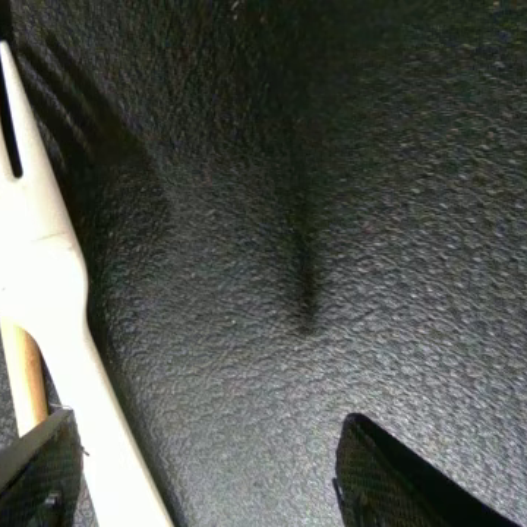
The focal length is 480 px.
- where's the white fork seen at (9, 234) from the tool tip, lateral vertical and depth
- 0.040 m to the left, 0.036 m up and 0.017 m forward
